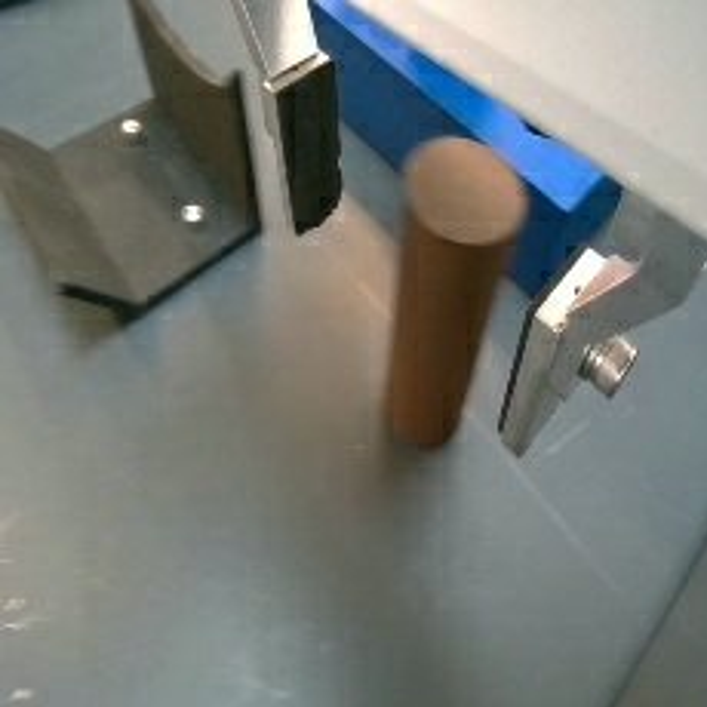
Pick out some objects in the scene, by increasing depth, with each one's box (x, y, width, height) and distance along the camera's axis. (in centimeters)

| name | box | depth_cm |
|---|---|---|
| brown wooden cylinder | [387, 138, 142, 308] | 15.3 |
| black metal bracket | [0, 0, 261, 320] | 27.6 |
| blue plastic block | [310, 0, 311, 295] | 28.3 |

